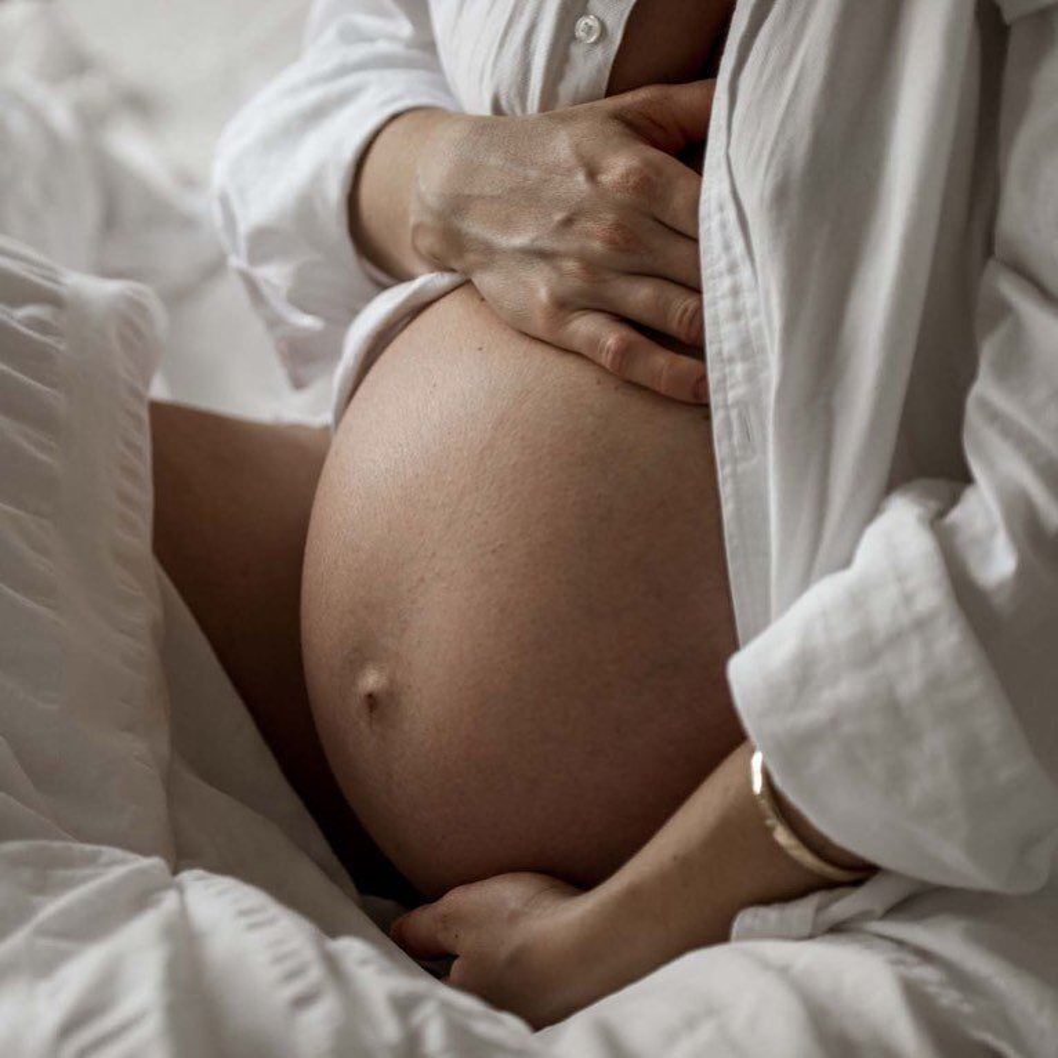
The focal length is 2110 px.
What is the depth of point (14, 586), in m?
0.874
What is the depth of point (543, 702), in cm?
87.1
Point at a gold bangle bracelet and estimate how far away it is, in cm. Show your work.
Position in the image: (787, 832)
Edges: (750, 757), (843, 883)
Size in pixels = sqrt((843 - 750)^2 + (883 - 757)^2) = 157 px
Real size: about 5.9 cm
Distance = focal length * real size / size in pixels = 2110 * 5.9 / 157 = 79.3 cm
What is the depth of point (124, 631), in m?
0.917
